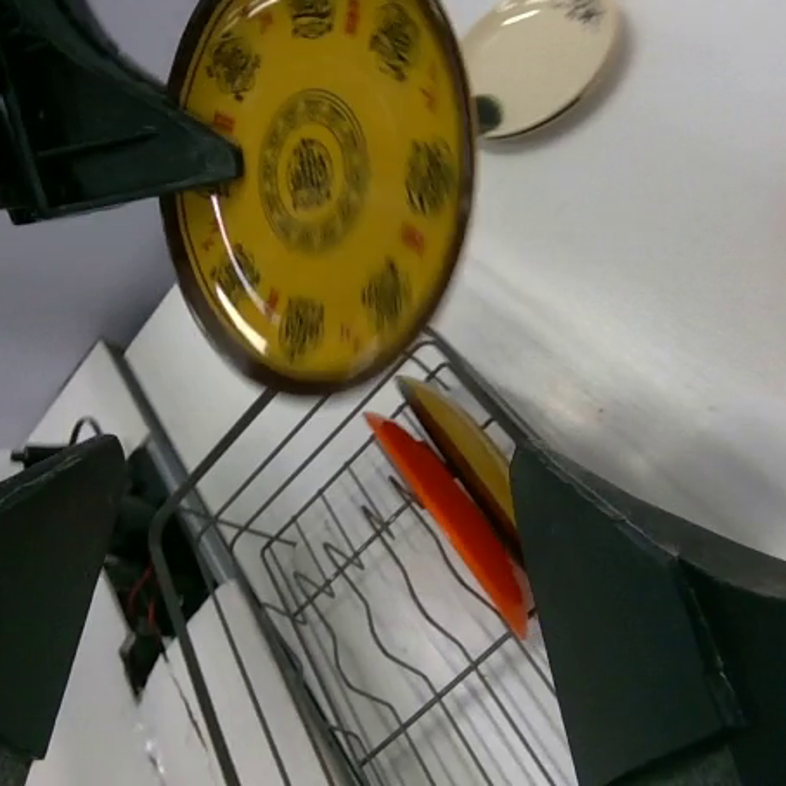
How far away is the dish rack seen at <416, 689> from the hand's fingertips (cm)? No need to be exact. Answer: 35cm
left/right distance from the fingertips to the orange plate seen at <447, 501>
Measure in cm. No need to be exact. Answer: Right 5cm
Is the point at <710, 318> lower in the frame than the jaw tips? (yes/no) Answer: No
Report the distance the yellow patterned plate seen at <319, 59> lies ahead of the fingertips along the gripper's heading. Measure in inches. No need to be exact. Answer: 6in
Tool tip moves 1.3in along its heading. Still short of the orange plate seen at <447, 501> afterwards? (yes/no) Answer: Yes
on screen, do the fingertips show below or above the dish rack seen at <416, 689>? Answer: Above
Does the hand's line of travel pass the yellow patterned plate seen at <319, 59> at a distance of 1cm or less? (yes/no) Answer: No
